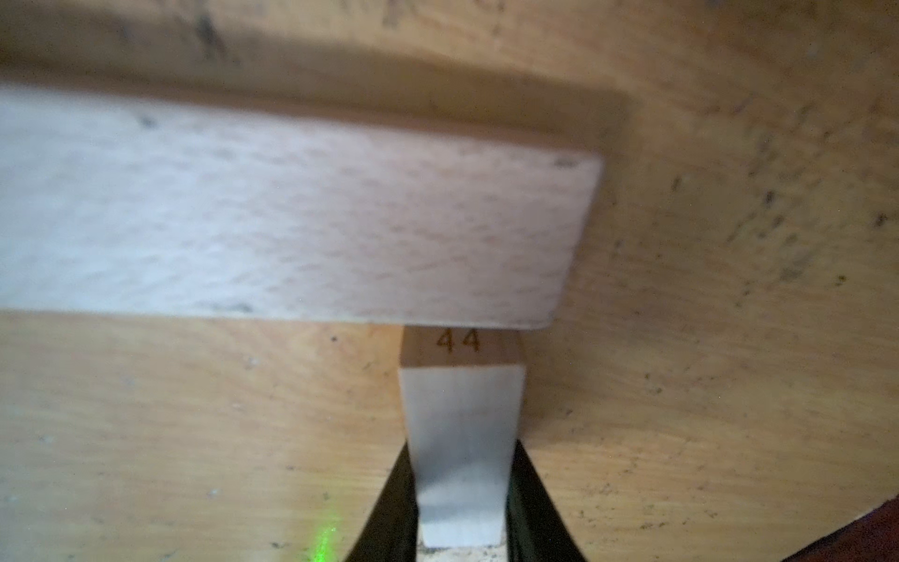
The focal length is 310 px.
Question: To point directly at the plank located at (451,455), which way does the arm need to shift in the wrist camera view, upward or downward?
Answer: up

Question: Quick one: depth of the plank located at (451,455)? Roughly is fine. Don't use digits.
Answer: seven centimetres

